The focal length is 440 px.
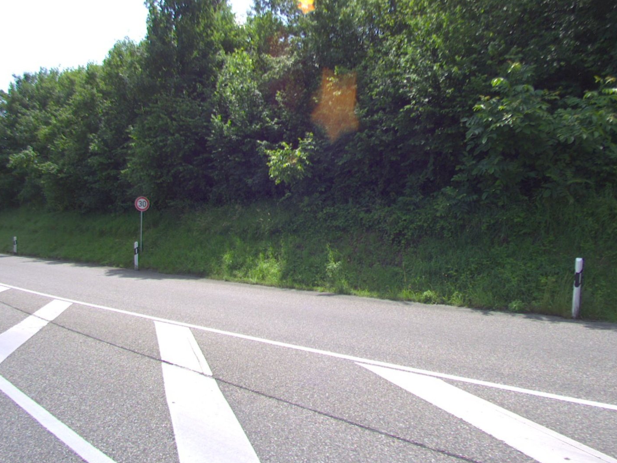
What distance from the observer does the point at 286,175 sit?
14.0 meters

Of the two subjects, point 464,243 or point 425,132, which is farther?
point 425,132

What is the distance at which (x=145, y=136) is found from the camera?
20940mm

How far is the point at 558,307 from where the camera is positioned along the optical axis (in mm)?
8352

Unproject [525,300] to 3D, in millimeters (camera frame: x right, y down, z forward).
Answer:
(4346, 1330, 8950)

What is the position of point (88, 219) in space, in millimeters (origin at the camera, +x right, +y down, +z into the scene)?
(-13336, -687, 26294)

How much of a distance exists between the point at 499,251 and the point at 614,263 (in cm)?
211

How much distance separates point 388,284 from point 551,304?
3.55 m

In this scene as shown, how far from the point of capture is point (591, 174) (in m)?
10.2

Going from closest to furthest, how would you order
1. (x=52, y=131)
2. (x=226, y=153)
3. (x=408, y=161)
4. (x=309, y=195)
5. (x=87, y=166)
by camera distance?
(x=408, y=161) → (x=309, y=195) → (x=226, y=153) → (x=87, y=166) → (x=52, y=131)

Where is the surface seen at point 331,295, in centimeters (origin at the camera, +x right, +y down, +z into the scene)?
(56, 152, 1077)

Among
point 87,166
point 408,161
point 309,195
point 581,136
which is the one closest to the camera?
point 581,136

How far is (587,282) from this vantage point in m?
8.61

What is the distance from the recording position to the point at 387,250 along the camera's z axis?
11950 millimetres

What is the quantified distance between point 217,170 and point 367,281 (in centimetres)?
1182

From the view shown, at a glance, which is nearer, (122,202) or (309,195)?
(309,195)

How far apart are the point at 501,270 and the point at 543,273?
86 cm

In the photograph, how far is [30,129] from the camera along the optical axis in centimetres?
3359

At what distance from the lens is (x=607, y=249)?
909 centimetres

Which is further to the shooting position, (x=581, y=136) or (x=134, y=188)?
(x=134, y=188)

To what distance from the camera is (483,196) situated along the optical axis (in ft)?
36.8

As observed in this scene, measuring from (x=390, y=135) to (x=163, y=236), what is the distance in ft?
36.9

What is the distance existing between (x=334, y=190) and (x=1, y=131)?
3252 centimetres
